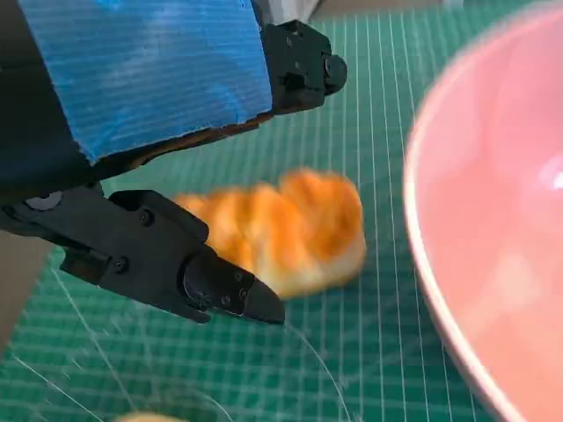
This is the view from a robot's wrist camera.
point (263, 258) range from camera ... 0.16 m.
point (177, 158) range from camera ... 0.27 m.
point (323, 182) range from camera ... 0.17 m.
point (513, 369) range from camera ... 0.15 m.
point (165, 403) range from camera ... 0.18 m.
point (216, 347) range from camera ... 0.19 m.
